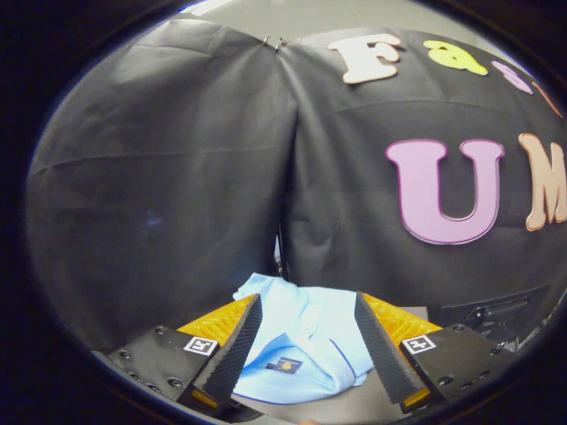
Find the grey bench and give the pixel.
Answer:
(344, 407)

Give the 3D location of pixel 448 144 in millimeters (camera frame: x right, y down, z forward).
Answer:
(376, -194, 303)

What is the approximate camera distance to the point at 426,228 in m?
0.379

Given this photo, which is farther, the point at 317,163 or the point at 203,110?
the point at 317,163

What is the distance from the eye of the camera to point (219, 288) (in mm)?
376

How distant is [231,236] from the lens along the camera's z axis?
0.399m

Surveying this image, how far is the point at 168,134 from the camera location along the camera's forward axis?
29.3 cm

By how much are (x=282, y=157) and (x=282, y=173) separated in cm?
4.8

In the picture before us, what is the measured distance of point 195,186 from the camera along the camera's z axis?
0.341 meters

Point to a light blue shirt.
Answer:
(302, 348)

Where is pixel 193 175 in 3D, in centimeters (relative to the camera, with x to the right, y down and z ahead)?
(-17.3, -8.0, 33.5)

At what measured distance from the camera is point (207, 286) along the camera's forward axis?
359mm

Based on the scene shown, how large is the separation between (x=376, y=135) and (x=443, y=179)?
21.1cm

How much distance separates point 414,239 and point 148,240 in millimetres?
593

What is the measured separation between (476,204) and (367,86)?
46.2 cm

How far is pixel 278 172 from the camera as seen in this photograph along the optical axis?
466mm

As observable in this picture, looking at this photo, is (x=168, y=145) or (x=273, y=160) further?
(x=273, y=160)

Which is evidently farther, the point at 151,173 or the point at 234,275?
the point at 234,275

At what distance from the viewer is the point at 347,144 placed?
463mm
